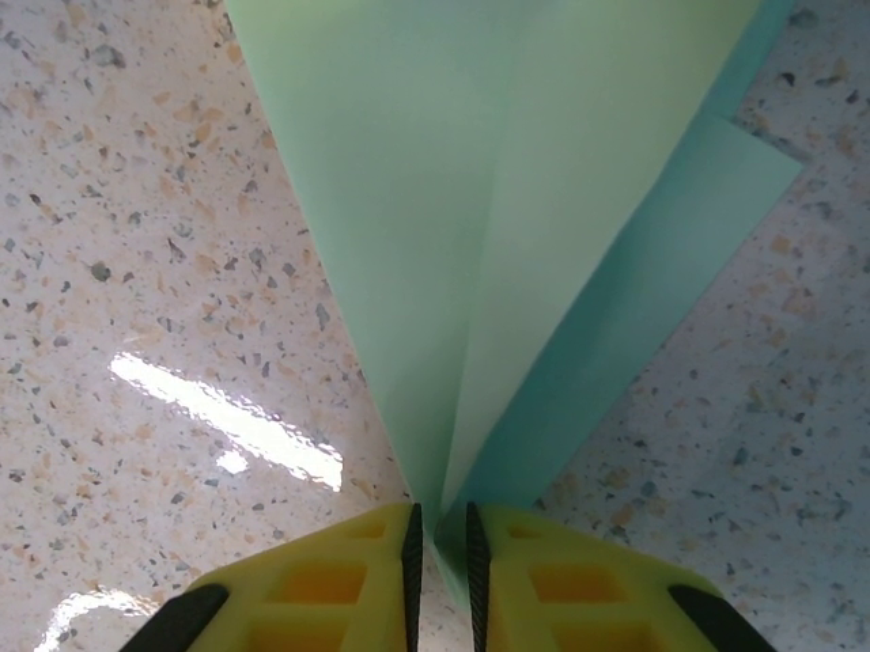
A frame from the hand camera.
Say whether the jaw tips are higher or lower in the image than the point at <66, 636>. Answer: Higher.
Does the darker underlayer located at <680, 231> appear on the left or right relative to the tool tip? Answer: Right.
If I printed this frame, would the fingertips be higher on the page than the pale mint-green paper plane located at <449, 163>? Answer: No.
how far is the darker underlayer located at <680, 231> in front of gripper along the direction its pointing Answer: 0.013 m.
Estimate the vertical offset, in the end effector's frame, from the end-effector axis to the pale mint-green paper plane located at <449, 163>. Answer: Up by 0.059 m.
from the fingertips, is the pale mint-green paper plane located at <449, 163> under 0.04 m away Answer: No.
